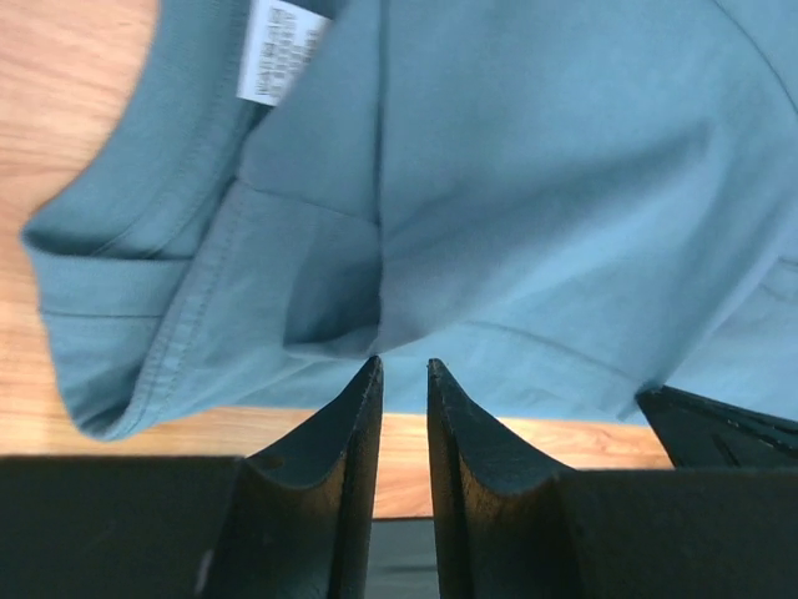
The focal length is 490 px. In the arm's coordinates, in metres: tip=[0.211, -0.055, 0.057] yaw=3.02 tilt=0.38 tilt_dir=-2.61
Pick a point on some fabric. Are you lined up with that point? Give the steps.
Fabric: at (539, 194)
Where the gripper would land: (388, 334)
Gap right in the image ~ 0.062 m
Gap up in the image ~ 0.035 m
Image right, in the arm's axes = (cos(yaw), sin(yaw)) = (cos(3.02), sin(3.02)) = (-0.993, 0.121)
Image up, in the arm's axes = (-sin(yaw), cos(yaw)) = (-0.121, -0.993)
Move = gap right * image right + gap up * image up = 0.062 * (-0.993, 0.121) + 0.035 * (-0.121, -0.993) = (-0.066, -0.027) m
New position = tip + move = (0.211, -0.055) + (-0.066, -0.027) = (0.145, -0.082) m
Length of the move = sqrt((-0.066)**2 + (-0.027)**2) = 0.071 m
Lined up (within 0.02 m)? 0.071 >= 0.02, so no
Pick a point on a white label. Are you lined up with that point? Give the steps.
White label: at (283, 31)
Where the gripper would land: (388, 334)
Gap right in the image ~ -0.020 m
Gap up in the image ~ 0.088 m
Image right, in the arm's axes = (cos(yaw), sin(yaw)) = (cos(3.02), sin(3.02)) = (-0.993, 0.121)
Image up, in the arm's axes = (-sin(yaw), cos(yaw)) = (-0.121, -0.993)
Move = gap right * image right + gap up * image up = -0.020 * (-0.993, 0.121) + 0.088 * (-0.121, -0.993) = (0.009, -0.090) m
New position = tip + move = (0.211, -0.055) + (0.009, -0.090) = (0.220, -0.145) m
Length of the move = sqrt(0.009**2 + (-0.090)**2) = 0.090 m
Lined up (within 0.02 m)? 0.090 >= 0.02, so no
